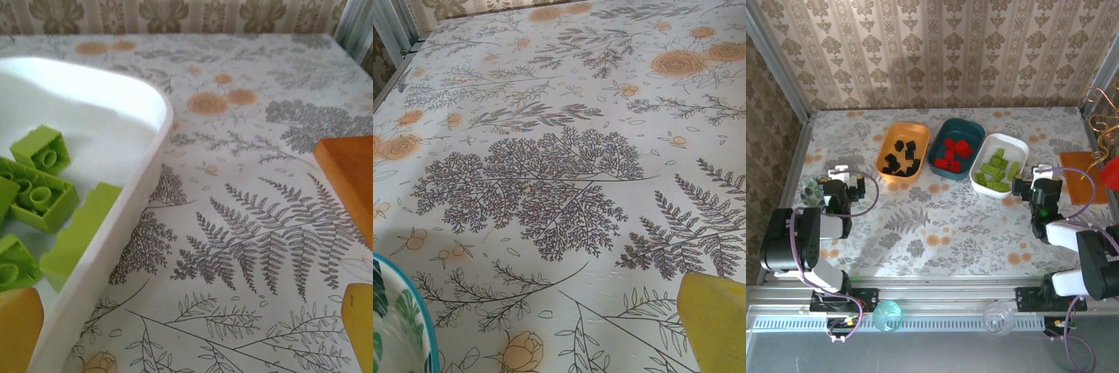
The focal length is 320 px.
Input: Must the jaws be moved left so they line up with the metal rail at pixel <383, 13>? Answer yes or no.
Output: yes
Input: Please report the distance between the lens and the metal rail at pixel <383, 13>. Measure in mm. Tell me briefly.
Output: 419 mm, roughly.
